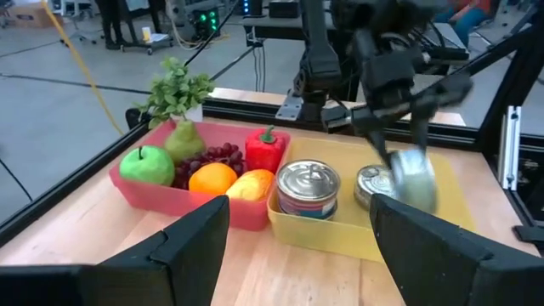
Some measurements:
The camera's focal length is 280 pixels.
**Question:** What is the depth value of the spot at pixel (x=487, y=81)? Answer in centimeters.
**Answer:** ~288.8 cm

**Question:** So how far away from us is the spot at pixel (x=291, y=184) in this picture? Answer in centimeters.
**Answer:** ~36.2 cm

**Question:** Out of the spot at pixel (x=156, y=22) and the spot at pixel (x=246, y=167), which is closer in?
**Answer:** The spot at pixel (x=246, y=167)

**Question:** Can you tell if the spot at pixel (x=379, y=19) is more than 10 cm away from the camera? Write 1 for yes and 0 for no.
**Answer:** 1

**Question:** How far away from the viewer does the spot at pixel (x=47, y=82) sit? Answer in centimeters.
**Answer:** ~324.6 cm

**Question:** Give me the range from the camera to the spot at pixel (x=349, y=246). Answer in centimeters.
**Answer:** ~35.4 cm

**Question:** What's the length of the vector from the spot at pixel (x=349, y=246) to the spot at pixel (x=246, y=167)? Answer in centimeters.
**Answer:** ~23.0 cm

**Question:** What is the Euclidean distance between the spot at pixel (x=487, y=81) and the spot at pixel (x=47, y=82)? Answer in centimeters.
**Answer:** ~498.4 cm

